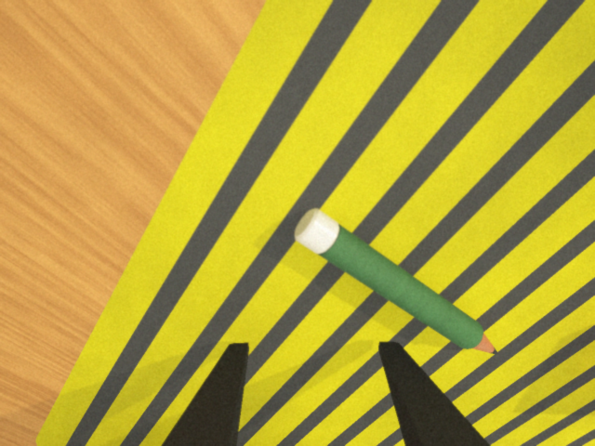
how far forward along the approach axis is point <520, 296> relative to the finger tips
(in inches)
0.2 inches
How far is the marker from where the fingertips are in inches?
1.8 inches
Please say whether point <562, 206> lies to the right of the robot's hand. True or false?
true
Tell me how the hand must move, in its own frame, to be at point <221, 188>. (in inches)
1.3 inches to the left / 2.6 inches up / 0.2 inches forward
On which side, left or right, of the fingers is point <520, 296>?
right
